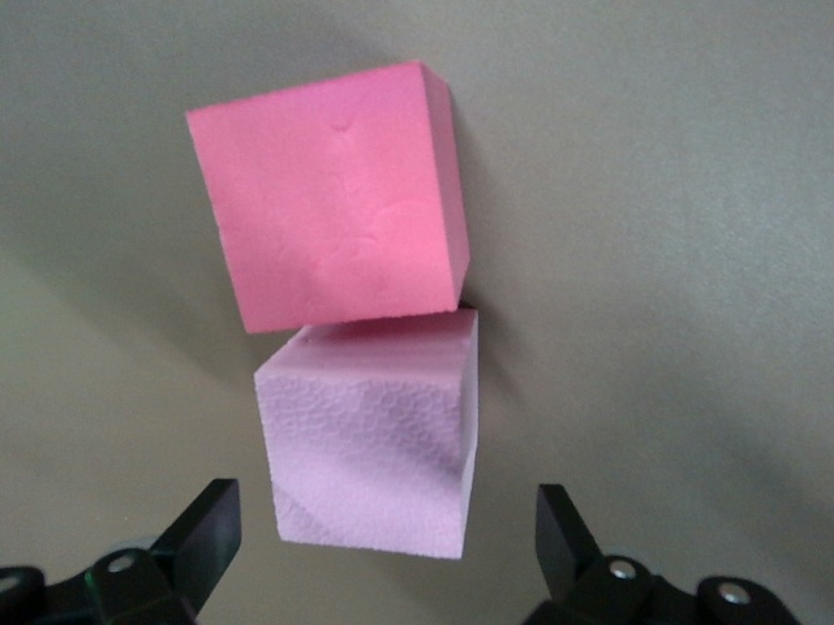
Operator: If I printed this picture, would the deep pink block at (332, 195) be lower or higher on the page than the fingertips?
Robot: Higher.
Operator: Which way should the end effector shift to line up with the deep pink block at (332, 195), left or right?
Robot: left
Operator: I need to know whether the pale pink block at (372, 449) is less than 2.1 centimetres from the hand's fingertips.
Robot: No.
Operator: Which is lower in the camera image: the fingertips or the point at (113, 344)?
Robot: The fingertips.
